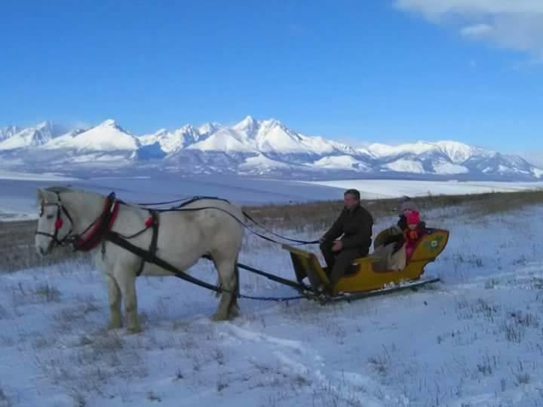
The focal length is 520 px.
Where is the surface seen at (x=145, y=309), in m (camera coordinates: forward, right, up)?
(8.20, -1.98, -1.66)

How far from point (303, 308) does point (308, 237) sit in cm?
738

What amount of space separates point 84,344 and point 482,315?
4732mm

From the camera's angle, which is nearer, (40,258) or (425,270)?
(425,270)

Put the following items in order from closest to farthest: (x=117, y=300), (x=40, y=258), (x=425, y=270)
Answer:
(x=117, y=300) → (x=425, y=270) → (x=40, y=258)

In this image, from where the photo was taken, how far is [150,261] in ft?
21.9

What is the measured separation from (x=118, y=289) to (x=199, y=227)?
4.35ft

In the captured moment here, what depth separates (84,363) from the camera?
18.4 ft

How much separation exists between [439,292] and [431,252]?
638mm

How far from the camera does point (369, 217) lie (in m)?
7.75

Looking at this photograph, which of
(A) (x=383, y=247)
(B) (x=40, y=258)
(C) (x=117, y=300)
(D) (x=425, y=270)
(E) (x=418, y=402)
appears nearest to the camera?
(E) (x=418, y=402)

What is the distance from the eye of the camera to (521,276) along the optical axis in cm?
820

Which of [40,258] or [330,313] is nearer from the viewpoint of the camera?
[330,313]

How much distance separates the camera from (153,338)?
6340 mm

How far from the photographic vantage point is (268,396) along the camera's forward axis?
4.42 meters

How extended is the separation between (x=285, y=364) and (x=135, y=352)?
1739mm

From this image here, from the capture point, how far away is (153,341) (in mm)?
6211

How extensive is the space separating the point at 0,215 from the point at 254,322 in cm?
4717

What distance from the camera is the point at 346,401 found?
4.18 meters

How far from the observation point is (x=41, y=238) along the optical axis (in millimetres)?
6270

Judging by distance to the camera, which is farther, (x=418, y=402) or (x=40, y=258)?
(x=40, y=258)

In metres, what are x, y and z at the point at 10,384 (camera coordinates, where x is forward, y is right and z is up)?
(5.12, -2.56, -1.77)

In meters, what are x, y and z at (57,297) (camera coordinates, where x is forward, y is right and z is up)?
(9.02, -3.68, -1.62)
